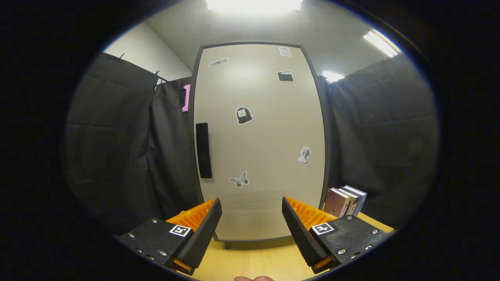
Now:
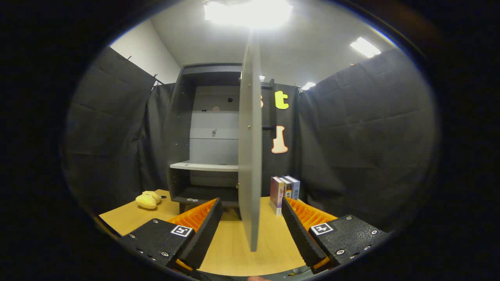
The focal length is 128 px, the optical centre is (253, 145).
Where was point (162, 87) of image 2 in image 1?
[167, 85]
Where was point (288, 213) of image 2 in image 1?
on the gripper
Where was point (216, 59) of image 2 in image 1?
hidden
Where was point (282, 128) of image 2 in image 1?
hidden
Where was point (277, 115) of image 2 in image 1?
hidden
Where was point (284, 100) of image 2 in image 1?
hidden
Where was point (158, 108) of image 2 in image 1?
[165, 109]
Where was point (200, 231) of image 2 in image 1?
on the gripper
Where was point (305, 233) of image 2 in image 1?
on the gripper
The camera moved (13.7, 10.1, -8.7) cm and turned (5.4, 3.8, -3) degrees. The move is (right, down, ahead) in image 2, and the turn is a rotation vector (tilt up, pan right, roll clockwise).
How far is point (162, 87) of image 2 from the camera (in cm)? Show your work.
Same point in image 1: (167, 85)
Lens distortion: too large to triangulate
Estimated depth ≈ 107.6 cm
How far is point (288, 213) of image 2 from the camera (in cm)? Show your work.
Same point in image 1: it moves with the camera, so can't triangulate
Estimated depth ≈ 11.4 cm
